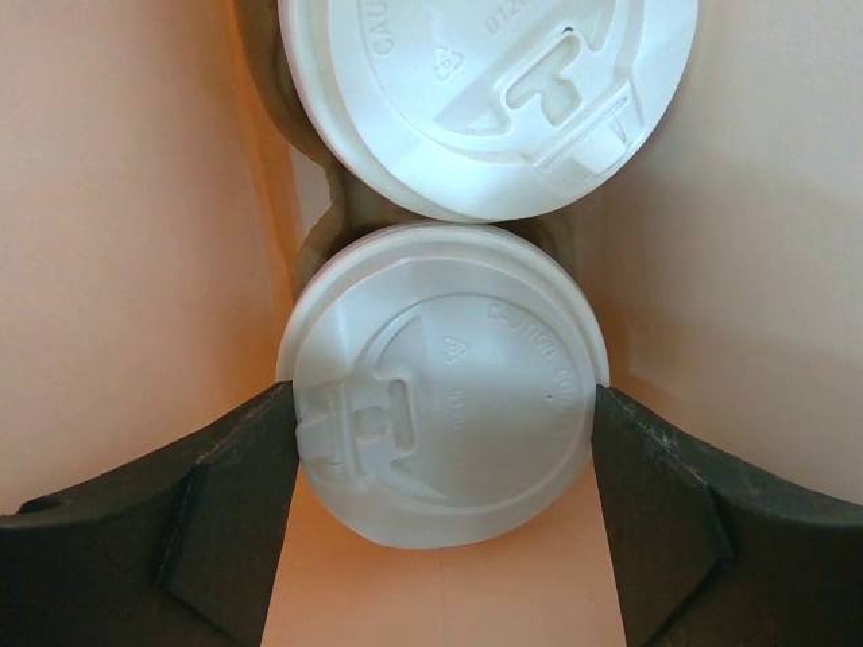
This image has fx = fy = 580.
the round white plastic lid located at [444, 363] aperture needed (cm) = 7.6
